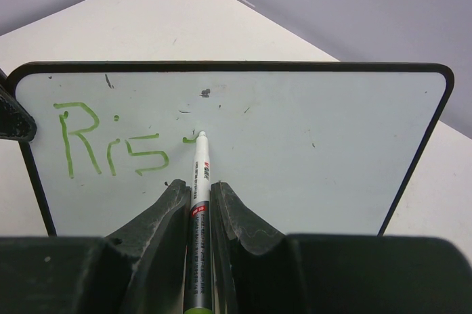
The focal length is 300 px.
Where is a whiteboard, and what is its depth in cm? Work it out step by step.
Position in the image: (318, 128)
Endpoints: (23, 149), (422, 149)
Size in the image = 422 - 23 = 399 px
Actual size ≈ 29.1 cm
Depth = focal length * actual size / size in the image = 300 * 29.1 / 399 = 21.9 cm
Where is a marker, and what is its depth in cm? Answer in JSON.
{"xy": [198, 256], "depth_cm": 10.3}
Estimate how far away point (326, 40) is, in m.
0.556
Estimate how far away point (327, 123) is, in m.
0.208
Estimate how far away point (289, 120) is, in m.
0.203
